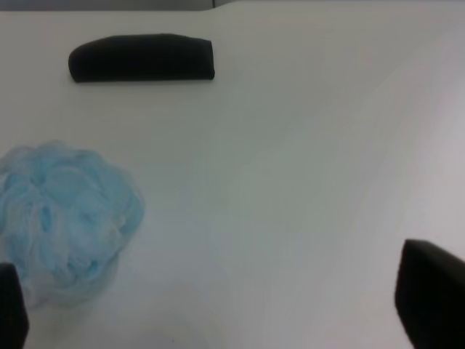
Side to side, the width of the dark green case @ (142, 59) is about 52 mm.
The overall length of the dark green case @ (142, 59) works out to 169 mm.
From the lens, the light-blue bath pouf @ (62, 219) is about 321 mm away.
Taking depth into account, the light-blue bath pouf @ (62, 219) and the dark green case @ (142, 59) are 262 mm apart.
